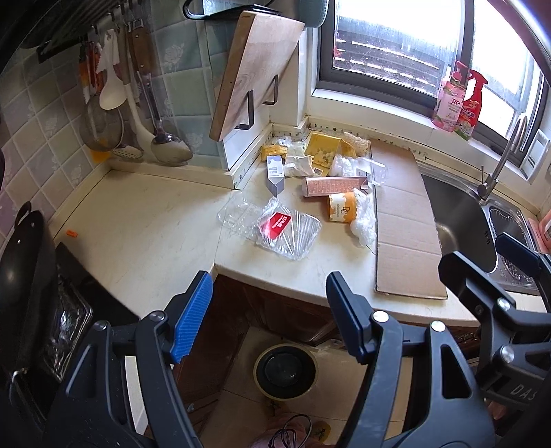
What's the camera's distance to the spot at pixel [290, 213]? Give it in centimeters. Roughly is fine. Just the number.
45
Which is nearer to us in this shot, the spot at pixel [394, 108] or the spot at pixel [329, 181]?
spot at pixel [329, 181]
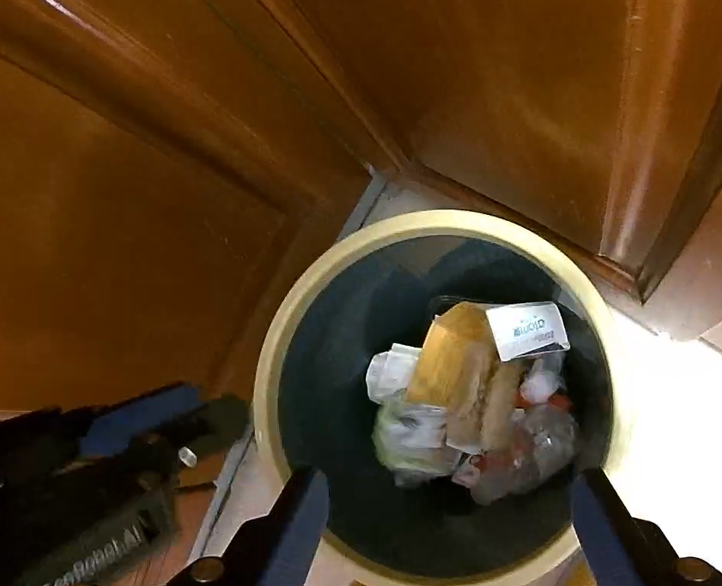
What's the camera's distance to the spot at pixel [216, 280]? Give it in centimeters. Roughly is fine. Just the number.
44
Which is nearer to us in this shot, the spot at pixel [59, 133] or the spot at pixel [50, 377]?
spot at pixel [59, 133]
